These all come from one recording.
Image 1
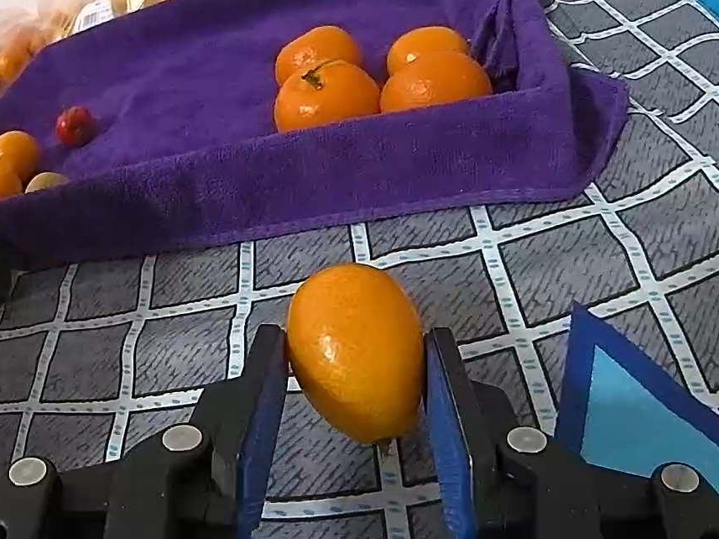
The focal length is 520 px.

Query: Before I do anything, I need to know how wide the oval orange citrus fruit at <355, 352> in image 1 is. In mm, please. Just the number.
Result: 30
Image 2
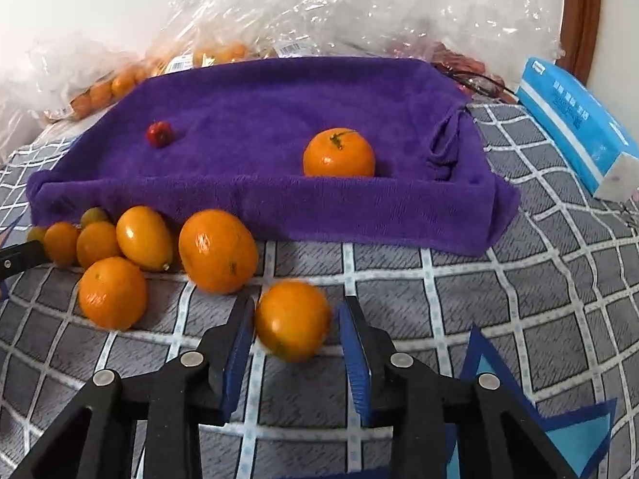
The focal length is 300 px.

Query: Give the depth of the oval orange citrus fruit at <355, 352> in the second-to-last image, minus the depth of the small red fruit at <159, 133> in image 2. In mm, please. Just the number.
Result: -131
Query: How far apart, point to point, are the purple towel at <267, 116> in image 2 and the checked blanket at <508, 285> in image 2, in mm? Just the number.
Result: 230
